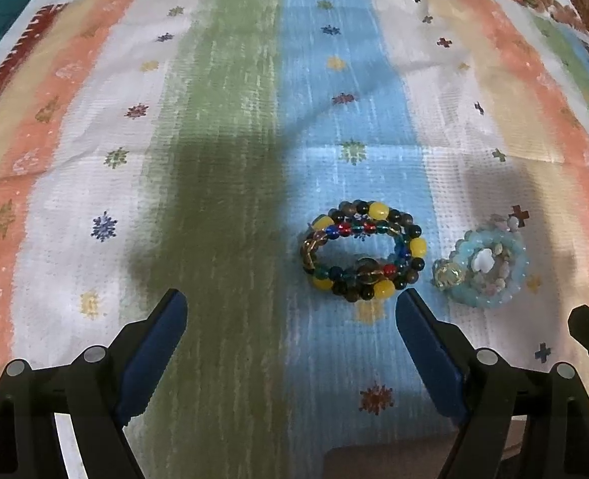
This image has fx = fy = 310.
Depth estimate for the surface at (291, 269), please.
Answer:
around 19.8 cm
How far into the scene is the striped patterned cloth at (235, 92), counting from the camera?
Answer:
around 24.6 cm
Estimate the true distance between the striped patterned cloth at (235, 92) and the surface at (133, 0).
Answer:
around 29.6 cm
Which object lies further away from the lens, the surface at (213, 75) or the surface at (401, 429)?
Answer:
the surface at (213, 75)
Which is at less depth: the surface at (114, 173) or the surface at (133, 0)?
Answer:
the surface at (114, 173)
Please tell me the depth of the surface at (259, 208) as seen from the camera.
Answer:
around 21.2 cm
